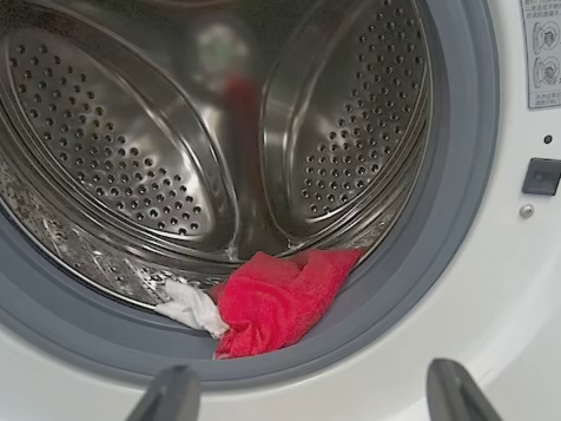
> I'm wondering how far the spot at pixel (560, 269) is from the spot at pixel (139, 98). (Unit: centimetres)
About 51 centimeters.
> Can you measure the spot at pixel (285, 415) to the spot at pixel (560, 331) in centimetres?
About 21 centimeters.
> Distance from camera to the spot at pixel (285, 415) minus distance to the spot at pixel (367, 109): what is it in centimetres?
About -30 centimeters.
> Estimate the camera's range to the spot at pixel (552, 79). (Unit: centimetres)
About 33 centimeters.
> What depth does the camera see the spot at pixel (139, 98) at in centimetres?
About 71 centimeters.
